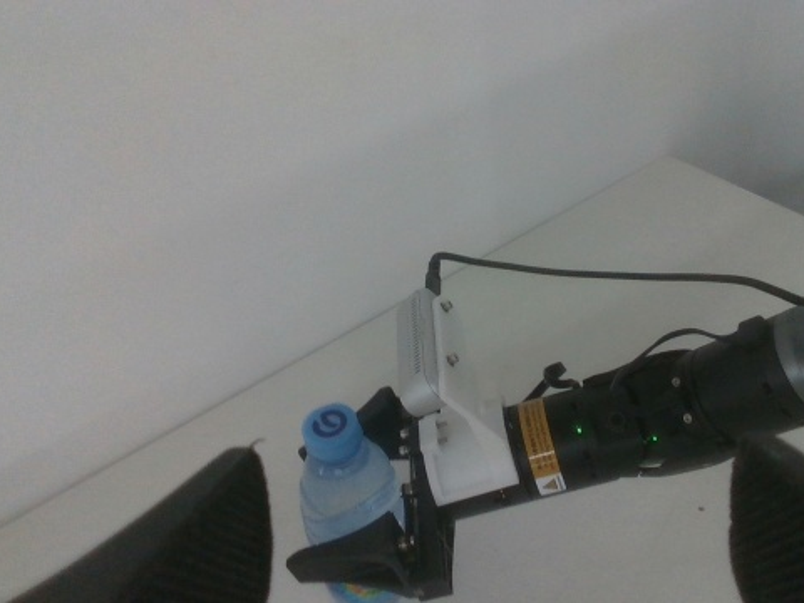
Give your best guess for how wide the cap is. Looks like 29 mm.
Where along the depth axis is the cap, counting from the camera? The depth is 421 mm.
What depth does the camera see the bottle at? The camera is 416 mm from the bottle.
